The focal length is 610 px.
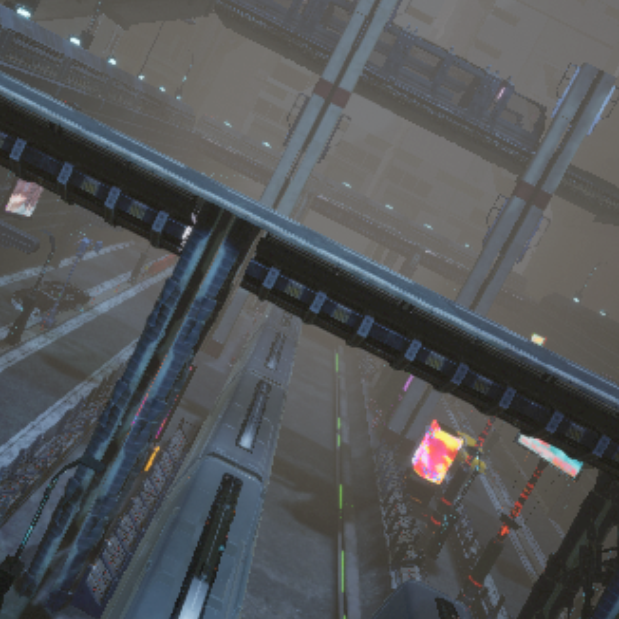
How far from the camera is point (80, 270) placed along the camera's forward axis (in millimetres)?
43451

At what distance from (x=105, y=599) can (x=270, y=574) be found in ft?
29.2

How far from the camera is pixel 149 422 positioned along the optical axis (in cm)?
1627

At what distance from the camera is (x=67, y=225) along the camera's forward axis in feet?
133

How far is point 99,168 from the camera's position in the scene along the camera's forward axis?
14.8 metres

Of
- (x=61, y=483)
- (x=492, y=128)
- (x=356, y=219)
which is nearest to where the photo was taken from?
(x=61, y=483)

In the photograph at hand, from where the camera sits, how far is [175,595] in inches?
617

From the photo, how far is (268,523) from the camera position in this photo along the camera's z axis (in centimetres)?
2865

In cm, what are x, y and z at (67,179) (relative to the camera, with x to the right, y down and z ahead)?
(-609, -333, 1495)

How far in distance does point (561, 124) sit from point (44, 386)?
106ft

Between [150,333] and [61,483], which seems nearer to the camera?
[150,333]

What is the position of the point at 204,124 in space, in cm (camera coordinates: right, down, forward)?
(-1375, -2440, 7674)

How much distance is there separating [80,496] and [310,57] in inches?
1194

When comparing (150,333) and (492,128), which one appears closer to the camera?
(150,333)

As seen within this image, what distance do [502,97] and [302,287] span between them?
28.2 metres

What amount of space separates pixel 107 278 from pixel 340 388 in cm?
1982

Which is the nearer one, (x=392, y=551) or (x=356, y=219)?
(x=392, y=551)

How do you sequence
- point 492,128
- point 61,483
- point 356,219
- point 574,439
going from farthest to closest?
1. point 356,219
2. point 492,128
3. point 61,483
4. point 574,439

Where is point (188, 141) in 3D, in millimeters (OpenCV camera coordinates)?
(-12224, -17247, 59846)

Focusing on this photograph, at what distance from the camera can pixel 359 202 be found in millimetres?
78121

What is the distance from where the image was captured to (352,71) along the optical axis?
118ft

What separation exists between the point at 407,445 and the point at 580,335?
68.0 feet

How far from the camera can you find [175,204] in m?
14.9
